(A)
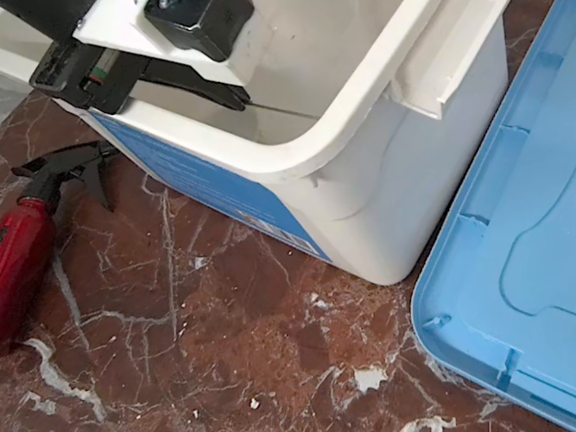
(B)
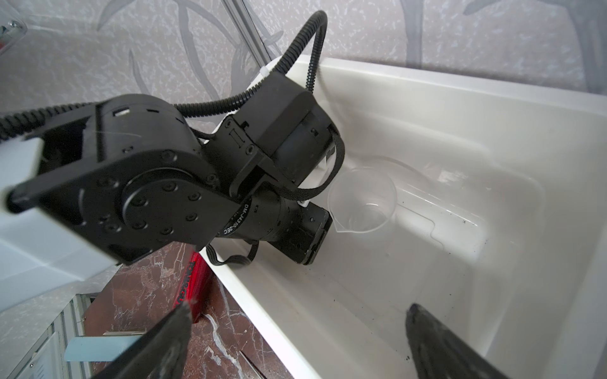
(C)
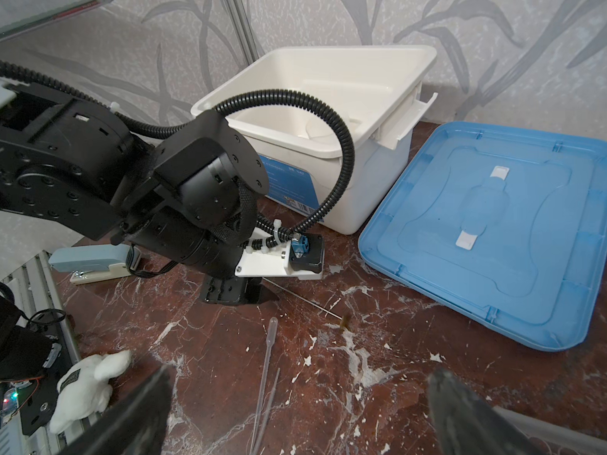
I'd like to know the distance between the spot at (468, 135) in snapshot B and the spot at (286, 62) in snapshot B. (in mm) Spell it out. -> one hundred sixty-seven millimetres
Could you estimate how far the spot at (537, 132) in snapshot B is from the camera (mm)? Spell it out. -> one hundred fifty-two millimetres
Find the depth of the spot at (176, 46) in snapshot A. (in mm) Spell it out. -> two hundred sixty-seven millimetres
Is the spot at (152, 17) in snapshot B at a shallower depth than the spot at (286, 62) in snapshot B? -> no
